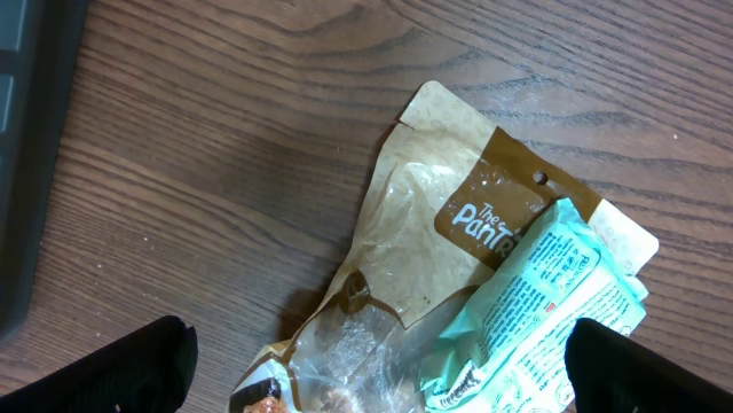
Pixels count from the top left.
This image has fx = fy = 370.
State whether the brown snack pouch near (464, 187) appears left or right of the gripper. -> Right, judging by the image.
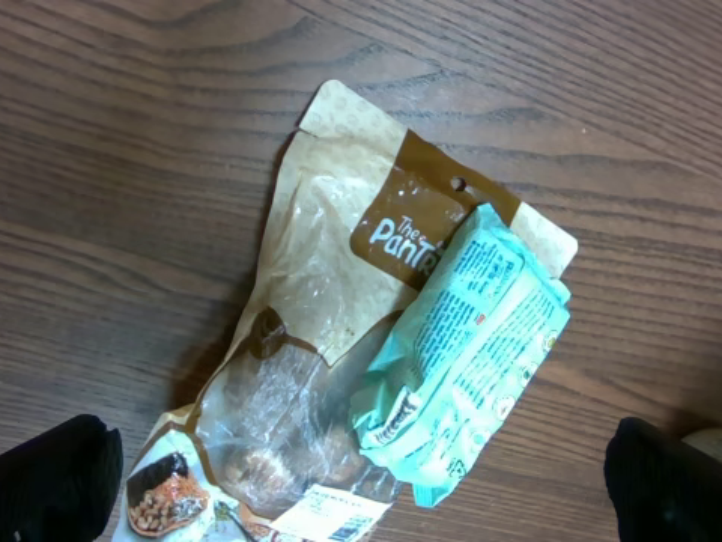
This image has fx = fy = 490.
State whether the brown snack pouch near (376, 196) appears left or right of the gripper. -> Right, judging by the image.
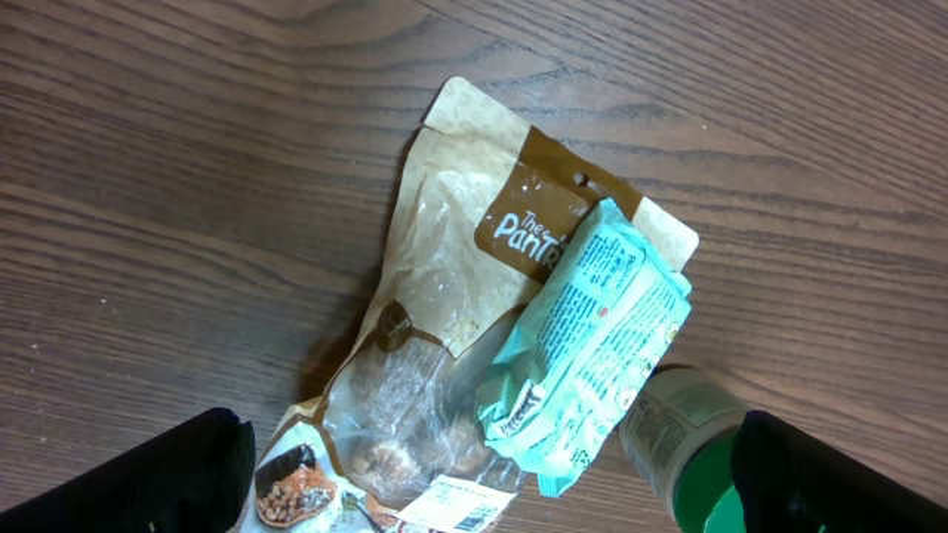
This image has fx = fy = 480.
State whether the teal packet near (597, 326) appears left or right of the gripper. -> Right, judging by the image.
